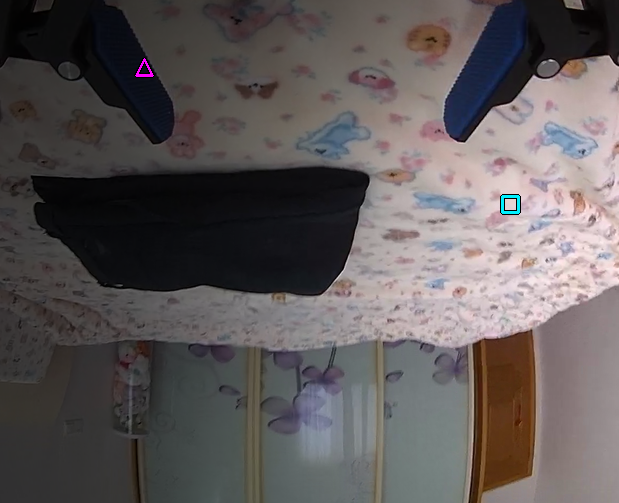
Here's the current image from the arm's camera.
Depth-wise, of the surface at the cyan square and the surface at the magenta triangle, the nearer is the surface at the magenta triangle.
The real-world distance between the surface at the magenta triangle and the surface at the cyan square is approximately 29 centimeters.
